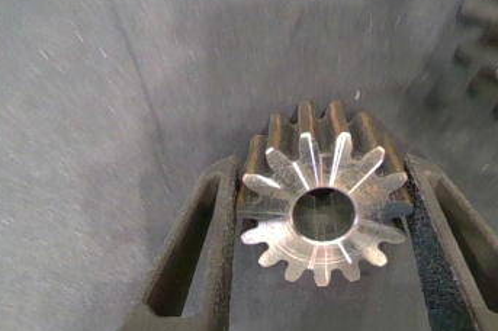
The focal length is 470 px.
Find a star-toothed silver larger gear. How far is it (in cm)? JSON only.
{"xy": [324, 206], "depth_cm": 11.3}
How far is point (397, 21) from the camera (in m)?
0.117
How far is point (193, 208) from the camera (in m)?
0.101
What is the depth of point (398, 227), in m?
0.112
